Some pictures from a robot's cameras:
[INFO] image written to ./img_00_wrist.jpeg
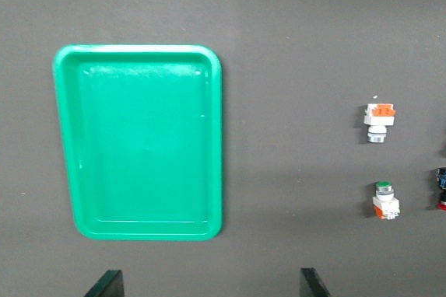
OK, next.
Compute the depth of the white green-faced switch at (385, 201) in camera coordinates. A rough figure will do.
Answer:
~52 cm
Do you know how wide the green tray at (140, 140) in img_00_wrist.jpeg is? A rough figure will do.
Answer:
~27 cm
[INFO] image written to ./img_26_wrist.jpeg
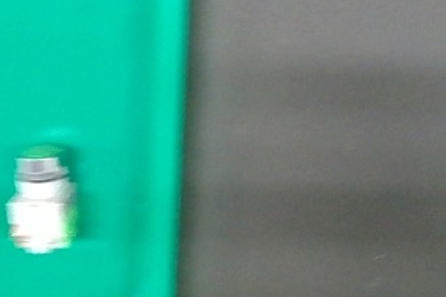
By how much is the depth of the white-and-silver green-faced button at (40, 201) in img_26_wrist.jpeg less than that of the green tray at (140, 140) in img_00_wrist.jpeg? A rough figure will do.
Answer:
16 cm
